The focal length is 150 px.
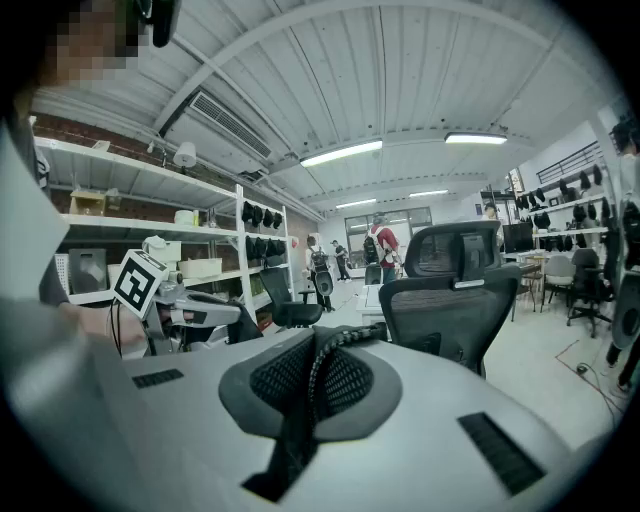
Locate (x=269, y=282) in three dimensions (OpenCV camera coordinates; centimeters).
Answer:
(-58.4, 34.3, 176.1)

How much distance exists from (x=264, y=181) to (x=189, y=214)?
5.949ft

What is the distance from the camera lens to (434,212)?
4680 millimetres

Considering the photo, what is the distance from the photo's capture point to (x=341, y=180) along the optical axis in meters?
3.635

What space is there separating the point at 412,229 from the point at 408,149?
11.142 ft

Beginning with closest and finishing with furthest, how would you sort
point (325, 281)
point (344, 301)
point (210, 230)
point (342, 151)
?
point (210, 230) → point (342, 151) → point (325, 281) → point (344, 301)

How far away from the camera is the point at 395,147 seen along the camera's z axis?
2301 millimetres

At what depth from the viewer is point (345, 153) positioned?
1941 mm

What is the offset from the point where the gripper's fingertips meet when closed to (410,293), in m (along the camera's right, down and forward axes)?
(0.304, 0.074, 0.328)

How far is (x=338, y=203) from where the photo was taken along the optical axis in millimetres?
4918

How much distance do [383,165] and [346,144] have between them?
129.5 cm

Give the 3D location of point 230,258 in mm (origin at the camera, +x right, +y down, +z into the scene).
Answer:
(-1334, 68, 2123)

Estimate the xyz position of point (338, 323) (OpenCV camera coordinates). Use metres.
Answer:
(0.343, 1.164, 2.391)

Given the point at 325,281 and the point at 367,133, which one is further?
the point at 325,281

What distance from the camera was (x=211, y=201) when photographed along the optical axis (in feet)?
4.970

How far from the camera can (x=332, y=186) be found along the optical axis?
397.8 cm

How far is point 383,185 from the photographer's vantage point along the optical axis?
151.76 inches

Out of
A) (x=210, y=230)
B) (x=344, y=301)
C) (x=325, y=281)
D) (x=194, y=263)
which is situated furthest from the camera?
(x=344, y=301)

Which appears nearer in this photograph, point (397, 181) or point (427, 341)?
point (427, 341)

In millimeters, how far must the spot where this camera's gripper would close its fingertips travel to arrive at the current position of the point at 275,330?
2205

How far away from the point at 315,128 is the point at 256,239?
1.803m

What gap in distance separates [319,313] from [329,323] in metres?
0.859

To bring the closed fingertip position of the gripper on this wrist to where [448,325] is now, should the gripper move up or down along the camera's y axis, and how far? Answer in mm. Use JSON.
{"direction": "down", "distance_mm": 204}

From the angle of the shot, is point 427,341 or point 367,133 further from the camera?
point 367,133

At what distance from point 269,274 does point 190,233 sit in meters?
1.002

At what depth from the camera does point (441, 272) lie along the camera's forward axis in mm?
397

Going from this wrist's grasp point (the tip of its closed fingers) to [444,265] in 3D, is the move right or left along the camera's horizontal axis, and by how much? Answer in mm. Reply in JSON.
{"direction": "right", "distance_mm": 392}
